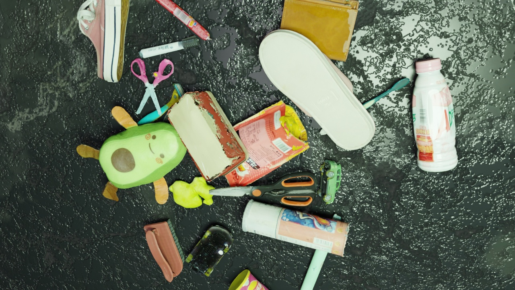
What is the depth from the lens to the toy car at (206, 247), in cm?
87.4
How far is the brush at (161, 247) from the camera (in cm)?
88.7
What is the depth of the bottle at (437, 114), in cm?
66.0
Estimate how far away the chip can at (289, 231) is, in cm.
77.3
